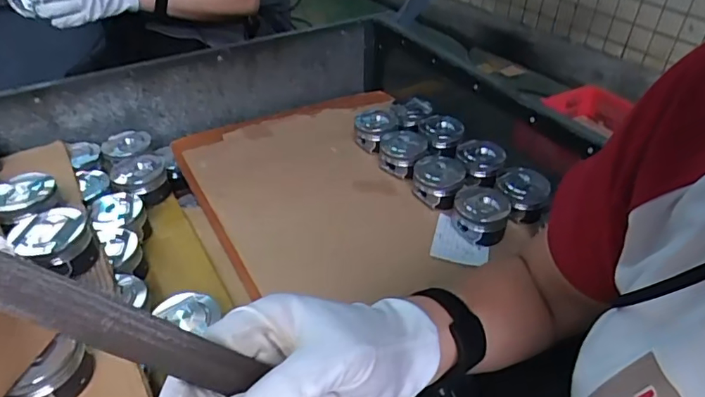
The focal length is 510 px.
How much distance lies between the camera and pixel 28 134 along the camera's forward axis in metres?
0.876

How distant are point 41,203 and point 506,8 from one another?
227.8 cm

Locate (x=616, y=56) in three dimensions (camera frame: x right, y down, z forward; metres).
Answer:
(1.183, -0.635, 2.289)

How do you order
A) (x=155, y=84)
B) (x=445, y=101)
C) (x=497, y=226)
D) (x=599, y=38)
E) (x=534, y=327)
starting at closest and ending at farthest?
1. (x=534, y=327)
2. (x=497, y=226)
3. (x=155, y=84)
4. (x=445, y=101)
5. (x=599, y=38)

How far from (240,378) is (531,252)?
0.847 feet

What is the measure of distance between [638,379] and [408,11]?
1019 millimetres

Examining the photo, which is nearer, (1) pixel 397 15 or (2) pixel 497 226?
(2) pixel 497 226

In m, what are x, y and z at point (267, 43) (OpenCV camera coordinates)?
(-0.166, -0.302, 0.994)

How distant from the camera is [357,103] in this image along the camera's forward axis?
1121 mm

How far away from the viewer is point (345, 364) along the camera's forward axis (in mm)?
231

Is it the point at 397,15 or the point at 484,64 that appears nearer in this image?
the point at 397,15

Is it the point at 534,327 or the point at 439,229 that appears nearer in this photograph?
the point at 534,327

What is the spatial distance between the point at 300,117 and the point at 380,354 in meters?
0.860

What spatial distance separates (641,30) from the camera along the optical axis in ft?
7.362

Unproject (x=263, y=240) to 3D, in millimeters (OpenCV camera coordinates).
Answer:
(-131, 62, 755)

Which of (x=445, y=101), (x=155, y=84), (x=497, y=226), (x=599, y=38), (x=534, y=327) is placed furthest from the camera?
(x=599, y=38)

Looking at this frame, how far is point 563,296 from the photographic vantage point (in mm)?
374

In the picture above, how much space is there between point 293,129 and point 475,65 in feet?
5.233

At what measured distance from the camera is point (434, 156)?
0.881 m

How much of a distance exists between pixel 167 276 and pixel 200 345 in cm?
52.8

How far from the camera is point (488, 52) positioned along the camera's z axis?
237.9 centimetres

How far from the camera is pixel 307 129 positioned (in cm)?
104.1

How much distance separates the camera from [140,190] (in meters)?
0.805
